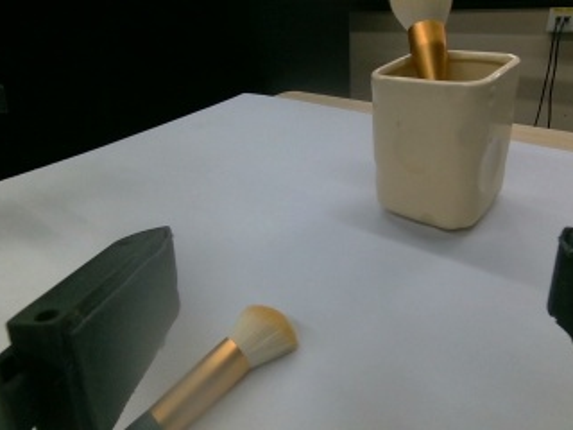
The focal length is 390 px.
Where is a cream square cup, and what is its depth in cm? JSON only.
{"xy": [443, 120], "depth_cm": 23.7}
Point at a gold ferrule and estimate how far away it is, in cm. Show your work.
Location: (221, 369)
Opposite edges: (188, 374), (213, 402)
Apparent span = √((213 − 188)² + (402 − 374)²) = 38 px
Actual span ≈ 1.8 cm
Distance from the camera = focal length × actual span ÷ apparent span = 390 × 1.8 ÷ 38 = 18.5 cm
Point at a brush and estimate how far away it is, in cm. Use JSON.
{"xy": [260, 341], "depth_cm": 19.7}
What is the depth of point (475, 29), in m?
1.370
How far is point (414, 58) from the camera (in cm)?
28.6
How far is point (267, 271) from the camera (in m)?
0.270
